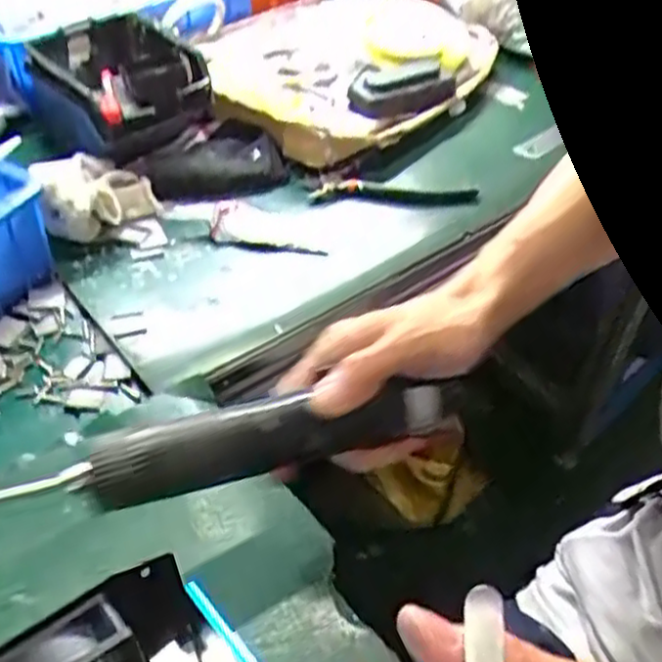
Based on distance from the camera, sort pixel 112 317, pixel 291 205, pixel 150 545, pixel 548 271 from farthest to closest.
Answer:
pixel 291 205 → pixel 112 317 → pixel 548 271 → pixel 150 545

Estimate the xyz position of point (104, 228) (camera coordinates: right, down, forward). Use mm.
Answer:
(-177, -80, 560)

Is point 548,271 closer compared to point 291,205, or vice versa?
point 548,271

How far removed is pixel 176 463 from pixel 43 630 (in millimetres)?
85

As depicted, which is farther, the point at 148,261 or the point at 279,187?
the point at 279,187

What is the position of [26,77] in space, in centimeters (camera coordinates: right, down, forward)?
(-29.8, -24.8, 70.5)

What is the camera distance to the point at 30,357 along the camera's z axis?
1.597ft

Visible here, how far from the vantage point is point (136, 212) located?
1.926 ft

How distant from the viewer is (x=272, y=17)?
2.486ft

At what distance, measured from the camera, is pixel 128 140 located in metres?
0.600

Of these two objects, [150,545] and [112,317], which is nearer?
[150,545]

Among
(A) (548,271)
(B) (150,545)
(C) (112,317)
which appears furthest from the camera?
(C) (112,317)

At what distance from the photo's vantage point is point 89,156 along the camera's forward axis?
23.00 inches

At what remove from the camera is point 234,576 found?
1.245ft

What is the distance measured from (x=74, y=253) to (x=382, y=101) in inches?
11.94

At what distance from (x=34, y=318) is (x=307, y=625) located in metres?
0.293

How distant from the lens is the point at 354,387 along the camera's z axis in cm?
34.9

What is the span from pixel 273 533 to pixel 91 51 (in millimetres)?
513

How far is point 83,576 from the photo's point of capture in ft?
1.234

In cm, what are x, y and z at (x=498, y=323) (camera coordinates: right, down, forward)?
(9.4, -0.4, 40.7)

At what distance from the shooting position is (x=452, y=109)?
27.11 inches

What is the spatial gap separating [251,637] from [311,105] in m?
0.471

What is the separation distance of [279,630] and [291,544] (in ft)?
0.152
